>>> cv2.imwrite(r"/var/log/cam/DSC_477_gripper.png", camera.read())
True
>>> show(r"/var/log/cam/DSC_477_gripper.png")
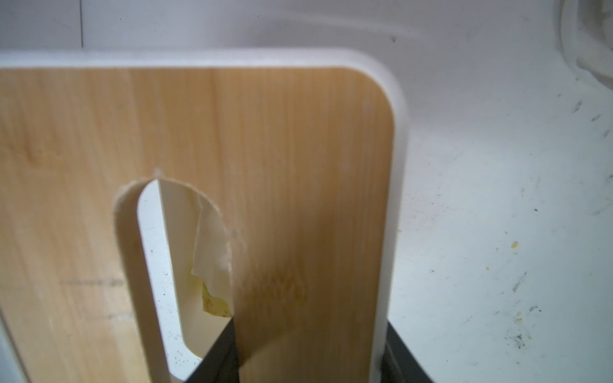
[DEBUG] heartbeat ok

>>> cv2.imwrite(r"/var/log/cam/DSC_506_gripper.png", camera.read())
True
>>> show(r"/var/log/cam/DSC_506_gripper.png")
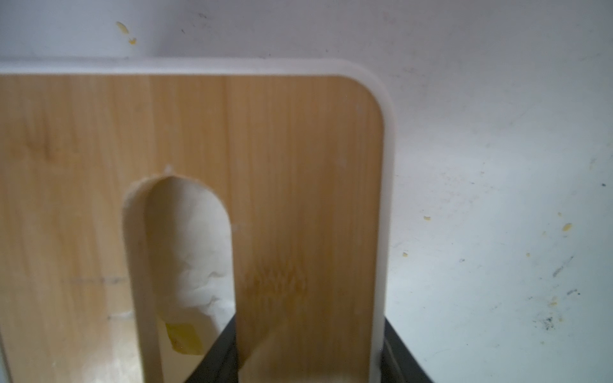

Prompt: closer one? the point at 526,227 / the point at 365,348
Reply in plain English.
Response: The point at 365,348 is nearer the lens.

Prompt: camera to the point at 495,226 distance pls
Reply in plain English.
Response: 16.0 cm, roughly.

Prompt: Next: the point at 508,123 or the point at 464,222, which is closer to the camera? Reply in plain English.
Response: The point at 508,123 is closest.

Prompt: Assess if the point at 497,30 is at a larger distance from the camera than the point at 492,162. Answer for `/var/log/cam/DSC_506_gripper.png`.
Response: no

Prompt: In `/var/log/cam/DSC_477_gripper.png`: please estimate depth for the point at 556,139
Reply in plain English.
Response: Looks like 17.5 cm.

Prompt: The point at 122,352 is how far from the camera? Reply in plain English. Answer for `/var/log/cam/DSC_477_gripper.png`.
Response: Around 7.3 cm.

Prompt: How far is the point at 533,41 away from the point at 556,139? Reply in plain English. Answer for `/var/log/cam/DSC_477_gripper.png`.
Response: roughly 7.5 cm

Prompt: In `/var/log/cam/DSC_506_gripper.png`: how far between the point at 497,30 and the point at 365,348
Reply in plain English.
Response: Around 15.6 cm.

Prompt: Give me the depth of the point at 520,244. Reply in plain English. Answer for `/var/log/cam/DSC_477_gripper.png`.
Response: The depth is 19.8 cm.

